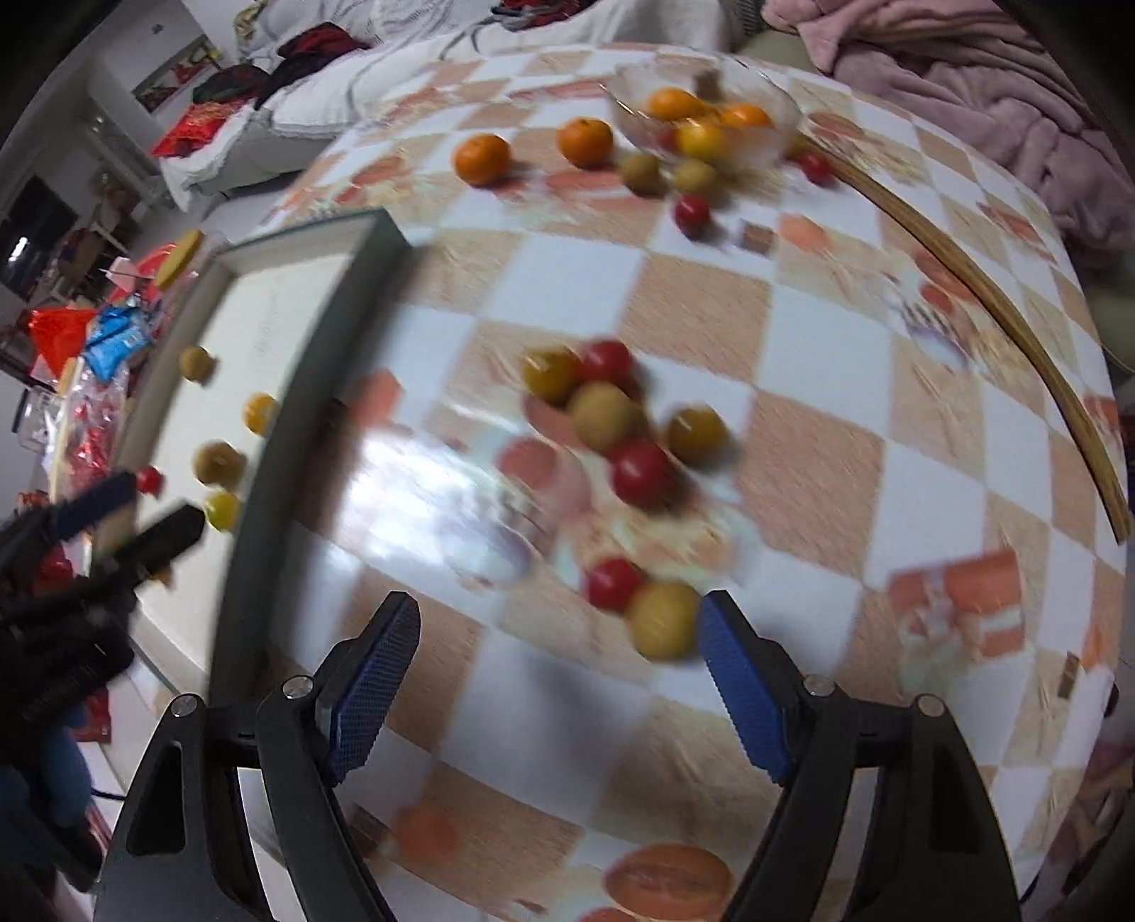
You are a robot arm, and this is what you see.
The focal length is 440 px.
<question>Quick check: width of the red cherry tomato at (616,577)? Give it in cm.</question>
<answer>1.6cm.</answer>
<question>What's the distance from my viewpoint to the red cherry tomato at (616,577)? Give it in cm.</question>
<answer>13.9cm.</answer>
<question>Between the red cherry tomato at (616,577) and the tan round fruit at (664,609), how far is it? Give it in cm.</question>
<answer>2.0cm.</answer>
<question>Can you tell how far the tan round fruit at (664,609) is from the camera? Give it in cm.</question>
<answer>12.8cm.</answer>
